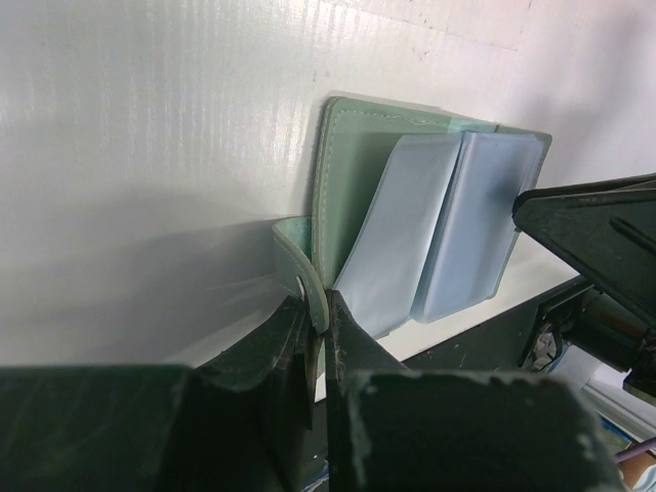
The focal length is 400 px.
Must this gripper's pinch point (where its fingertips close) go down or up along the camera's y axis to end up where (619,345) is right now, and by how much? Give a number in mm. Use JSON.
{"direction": "down", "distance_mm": 75}

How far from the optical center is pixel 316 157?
0.445 feet

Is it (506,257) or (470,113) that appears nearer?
(470,113)

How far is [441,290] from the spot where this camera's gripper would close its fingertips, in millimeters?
80

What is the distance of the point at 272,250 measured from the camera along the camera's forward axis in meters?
0.14

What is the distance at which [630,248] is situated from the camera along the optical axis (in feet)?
0.52

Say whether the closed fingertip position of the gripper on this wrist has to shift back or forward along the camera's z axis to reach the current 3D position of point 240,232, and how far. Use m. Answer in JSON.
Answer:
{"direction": "back", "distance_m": 0.019}

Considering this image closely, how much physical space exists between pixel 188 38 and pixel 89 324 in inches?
3.24

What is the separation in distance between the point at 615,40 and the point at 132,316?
0.935 ft

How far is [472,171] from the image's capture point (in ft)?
0.56

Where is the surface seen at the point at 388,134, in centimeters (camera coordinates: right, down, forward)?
(2.3, -4.0, 14.5)

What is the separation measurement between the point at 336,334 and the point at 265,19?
8.5cm

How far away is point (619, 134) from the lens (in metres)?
0.29

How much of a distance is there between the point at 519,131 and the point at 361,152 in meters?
0.11

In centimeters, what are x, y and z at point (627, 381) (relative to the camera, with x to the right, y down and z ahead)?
(26.8, 12.1, 34.7)

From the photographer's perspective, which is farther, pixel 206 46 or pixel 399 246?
pixel 399 246

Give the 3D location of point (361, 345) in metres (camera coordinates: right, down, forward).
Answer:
(0.008, 0.022, 0.088)

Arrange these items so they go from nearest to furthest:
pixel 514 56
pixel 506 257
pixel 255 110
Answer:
pixel 255 110, pixel 514 56, pixel 506 257

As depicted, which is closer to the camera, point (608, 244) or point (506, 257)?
point (608, 244)

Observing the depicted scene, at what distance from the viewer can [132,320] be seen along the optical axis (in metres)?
0.12

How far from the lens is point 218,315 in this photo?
0.457 ft

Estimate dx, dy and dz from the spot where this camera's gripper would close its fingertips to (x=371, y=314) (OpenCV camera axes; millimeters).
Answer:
(24, 14, 26)

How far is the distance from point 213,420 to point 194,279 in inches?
3.68

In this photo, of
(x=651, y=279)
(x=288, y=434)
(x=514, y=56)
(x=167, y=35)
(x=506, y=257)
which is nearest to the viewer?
(x=288, y=434)

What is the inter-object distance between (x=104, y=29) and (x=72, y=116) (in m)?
0.02

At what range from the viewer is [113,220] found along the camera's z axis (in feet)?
0.35

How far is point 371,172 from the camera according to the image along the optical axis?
14.7 centimetres
